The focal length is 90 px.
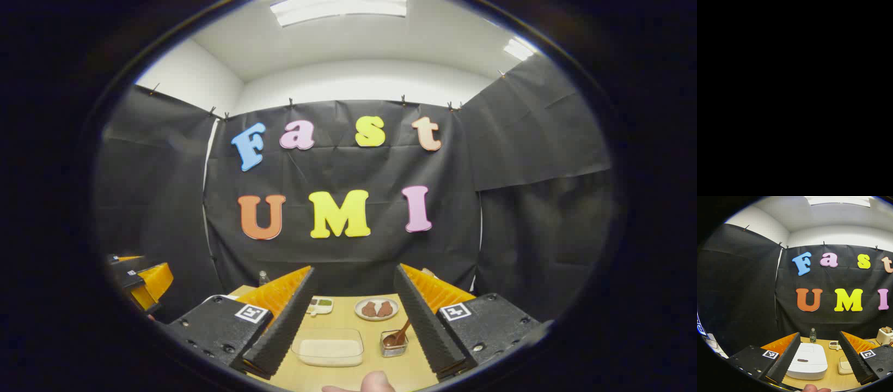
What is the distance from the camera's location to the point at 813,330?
660 mm

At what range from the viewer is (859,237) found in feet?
2.799

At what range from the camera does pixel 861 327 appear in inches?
27.19

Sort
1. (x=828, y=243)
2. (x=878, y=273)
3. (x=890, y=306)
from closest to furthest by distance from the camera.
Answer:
(x=890, y=306)
(x=878, y=273)
(x=828, y=243)

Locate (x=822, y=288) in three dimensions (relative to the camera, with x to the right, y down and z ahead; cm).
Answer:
(30.2, -7.2, 93.1)

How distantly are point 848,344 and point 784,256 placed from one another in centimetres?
126.7

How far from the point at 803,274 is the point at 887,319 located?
3.965 feet

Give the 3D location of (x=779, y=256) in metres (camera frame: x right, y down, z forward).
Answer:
(-0.252, -0.590, 1.110)

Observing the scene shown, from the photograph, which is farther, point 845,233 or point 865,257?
point 845,233

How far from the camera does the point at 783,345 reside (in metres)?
0.101

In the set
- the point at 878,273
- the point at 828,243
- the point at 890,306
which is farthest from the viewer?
the point at 828,243

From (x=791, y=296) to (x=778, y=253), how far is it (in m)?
0.689

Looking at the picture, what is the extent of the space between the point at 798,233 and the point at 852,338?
6.592ft

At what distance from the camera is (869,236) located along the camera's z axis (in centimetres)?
76.4

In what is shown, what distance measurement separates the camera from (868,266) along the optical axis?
705 millimetres

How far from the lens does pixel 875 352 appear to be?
0.038 meters

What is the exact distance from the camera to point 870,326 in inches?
24.97

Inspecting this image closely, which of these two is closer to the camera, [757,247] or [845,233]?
[757,247]

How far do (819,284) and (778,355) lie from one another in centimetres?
94.4

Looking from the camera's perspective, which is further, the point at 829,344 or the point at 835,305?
the point at 835,305

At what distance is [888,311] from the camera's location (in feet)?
1.723

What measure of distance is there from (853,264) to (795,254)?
76.2cm

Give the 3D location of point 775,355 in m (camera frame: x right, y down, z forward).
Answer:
(-0.029, 0.072, 0.071)
